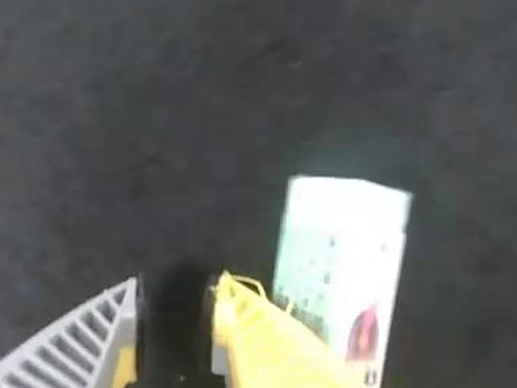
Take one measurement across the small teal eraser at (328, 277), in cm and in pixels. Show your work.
Real size ~ 2.7 cm
Edges: (275, 268), (396, 290)
Size in pixels = sqrt((396 - 275)**2 + (290 - 268)**2) = 123 px
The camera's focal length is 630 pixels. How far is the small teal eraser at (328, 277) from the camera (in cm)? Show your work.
Distance = focal length * real size / size in pixels = 630 * 2.7 / 123 = 13.8 cm
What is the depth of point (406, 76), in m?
0.138
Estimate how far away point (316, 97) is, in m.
0.140
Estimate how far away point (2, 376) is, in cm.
9.4
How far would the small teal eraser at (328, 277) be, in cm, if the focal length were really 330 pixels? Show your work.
Distance = focal length * real size / size in pixels = 330 * 2.7 / 123 = 7.2 cm
